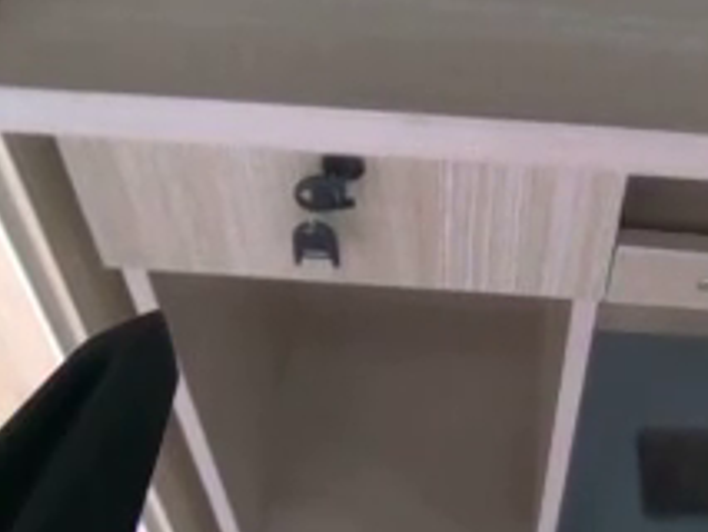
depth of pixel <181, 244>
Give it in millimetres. 633 mm
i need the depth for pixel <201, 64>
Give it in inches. 21.7 in
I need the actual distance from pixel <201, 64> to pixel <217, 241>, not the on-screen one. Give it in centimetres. 11.1 cm
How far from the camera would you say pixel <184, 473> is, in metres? 0.910 m
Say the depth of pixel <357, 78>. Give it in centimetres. 54.3 cm
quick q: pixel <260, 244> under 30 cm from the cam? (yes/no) No
